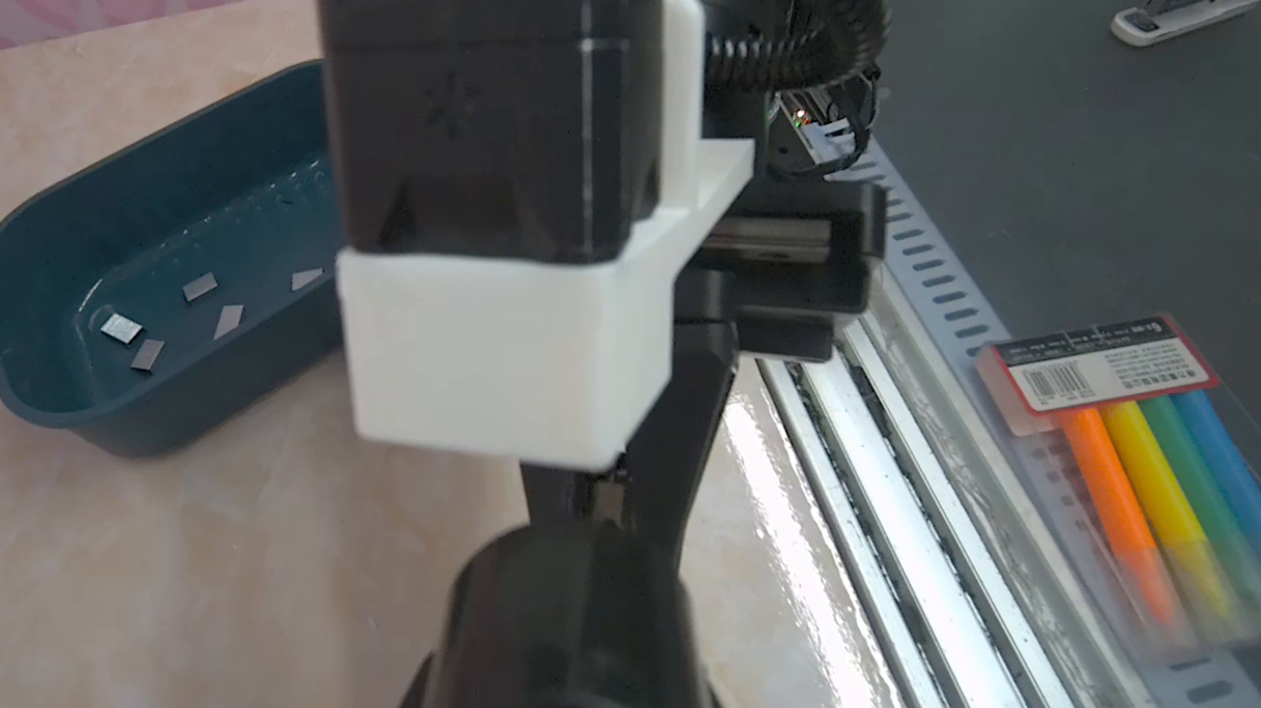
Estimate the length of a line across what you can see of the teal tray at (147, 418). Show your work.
Real size ≈ 17.0 cm
Opposite edges: (118, 150), (248, 407)
Apparent size = √((248 - 118)² + (407 - 150)²) = 288 px
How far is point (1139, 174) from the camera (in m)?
0.418
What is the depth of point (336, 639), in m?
0.314
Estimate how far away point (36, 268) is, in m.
0.398
